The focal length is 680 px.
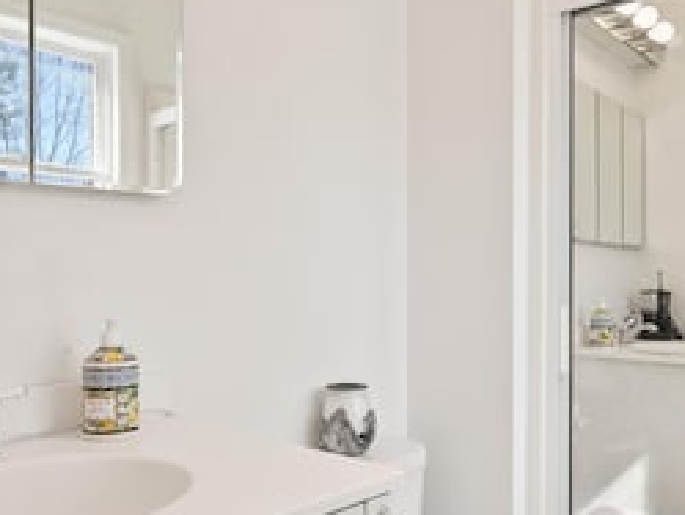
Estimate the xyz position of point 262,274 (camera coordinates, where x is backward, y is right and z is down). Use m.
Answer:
(-1.44, -0.17, 0.04)

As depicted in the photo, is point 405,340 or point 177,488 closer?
point 177,488

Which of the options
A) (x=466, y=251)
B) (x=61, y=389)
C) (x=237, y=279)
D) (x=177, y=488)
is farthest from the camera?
(x=466, y=251)

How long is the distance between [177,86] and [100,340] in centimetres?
49

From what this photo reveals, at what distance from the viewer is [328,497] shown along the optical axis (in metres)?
0.78

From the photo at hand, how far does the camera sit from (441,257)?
176 cm

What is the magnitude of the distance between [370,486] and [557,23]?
54.8 inches

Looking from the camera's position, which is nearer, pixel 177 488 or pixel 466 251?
pixel 177 488

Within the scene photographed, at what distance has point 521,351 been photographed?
1657 mm

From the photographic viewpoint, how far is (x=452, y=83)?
176 cm

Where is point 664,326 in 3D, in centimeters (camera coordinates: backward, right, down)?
(-181, 88, 19)

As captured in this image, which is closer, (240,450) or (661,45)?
(240,450)

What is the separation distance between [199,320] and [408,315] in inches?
26.3

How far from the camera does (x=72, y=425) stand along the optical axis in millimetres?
1107

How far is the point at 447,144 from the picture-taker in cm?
177

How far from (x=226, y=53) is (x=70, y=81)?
0.35 m

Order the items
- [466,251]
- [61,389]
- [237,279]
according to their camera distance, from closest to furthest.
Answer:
[61,389] < [237,279] < [466,251]

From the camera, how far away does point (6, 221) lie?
1.07 meters

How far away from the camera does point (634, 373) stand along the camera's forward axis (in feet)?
6.01

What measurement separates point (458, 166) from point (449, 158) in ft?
0.11

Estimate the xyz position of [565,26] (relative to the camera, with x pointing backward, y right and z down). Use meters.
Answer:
(-1.78, 0.58, -0.60)

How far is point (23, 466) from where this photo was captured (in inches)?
36.1

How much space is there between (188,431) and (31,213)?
43cm
